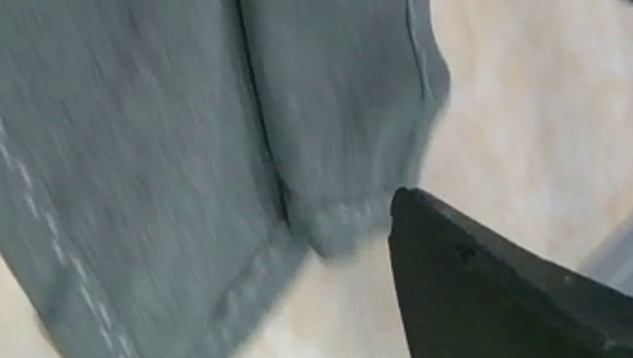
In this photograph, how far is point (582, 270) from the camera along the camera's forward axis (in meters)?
0.633

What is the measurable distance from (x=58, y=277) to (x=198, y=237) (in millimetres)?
72

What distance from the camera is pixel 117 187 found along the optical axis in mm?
319

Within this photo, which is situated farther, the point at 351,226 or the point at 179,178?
the point at 351,226

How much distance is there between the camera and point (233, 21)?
35.6 cm

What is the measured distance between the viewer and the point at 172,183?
0.341 metres

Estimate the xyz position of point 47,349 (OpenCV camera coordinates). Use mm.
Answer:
(-105, 67, 304)

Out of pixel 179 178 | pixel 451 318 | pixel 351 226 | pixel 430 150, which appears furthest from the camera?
pixel 430 150

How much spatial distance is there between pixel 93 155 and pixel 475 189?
277 mm

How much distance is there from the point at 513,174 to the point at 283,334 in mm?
219

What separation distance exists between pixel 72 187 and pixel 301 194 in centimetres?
13.1

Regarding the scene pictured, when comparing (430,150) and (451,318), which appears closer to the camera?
(451,318)

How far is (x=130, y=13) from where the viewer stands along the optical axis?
31.3 cm

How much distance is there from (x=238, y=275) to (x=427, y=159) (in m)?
0.151

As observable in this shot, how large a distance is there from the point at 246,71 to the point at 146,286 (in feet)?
0.351

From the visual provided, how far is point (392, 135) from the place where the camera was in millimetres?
450

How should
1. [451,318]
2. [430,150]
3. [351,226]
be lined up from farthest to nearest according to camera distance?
[430,150] → [351,226] → [451,318]

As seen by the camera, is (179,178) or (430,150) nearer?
(179,178)

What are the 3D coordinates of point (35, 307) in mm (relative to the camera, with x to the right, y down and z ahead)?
(-108, 50, 298)

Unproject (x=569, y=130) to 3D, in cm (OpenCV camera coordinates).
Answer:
(17.2, -3.6, 60.0)

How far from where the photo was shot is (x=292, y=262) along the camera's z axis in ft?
1.322

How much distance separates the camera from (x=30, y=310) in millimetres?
296

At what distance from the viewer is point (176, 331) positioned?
35.2 centimetres
